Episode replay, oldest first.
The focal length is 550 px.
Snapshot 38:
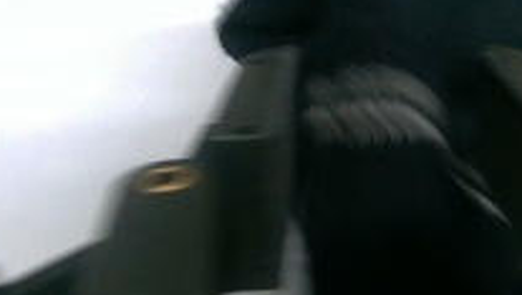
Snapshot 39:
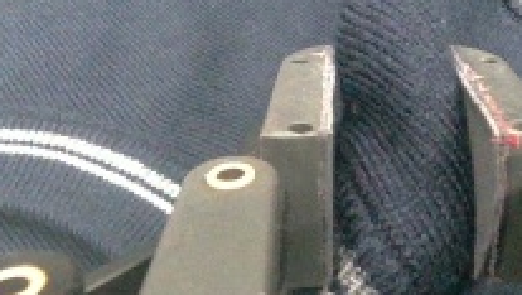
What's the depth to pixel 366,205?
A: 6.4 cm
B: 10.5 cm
B
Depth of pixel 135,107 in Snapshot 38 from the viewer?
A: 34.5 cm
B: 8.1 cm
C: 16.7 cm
C
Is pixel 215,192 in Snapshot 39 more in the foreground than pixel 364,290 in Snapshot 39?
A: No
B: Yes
B
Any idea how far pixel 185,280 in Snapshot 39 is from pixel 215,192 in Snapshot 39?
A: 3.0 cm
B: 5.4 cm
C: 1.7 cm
C
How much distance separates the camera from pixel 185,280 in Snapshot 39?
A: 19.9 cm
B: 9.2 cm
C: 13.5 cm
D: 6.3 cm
D
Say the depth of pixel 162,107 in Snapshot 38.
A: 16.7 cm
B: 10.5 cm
A
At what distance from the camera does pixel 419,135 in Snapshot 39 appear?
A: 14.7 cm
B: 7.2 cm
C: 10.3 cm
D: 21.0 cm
C
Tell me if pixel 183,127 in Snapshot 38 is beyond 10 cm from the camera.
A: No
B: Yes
B
